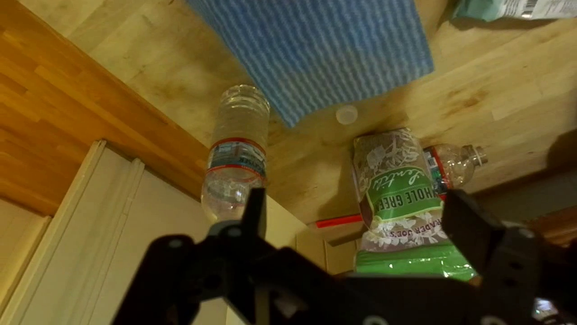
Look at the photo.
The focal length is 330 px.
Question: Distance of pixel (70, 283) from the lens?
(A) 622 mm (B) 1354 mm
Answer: (B)

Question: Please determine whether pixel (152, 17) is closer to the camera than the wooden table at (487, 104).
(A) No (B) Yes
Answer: (B)

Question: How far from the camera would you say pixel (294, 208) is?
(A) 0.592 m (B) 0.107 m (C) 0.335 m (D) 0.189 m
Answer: (A)

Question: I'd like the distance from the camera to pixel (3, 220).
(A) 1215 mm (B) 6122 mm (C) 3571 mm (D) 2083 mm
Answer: (D)

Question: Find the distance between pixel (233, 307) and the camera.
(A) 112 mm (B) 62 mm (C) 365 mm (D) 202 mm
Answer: (A)

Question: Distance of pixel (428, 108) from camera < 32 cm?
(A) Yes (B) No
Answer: (B)

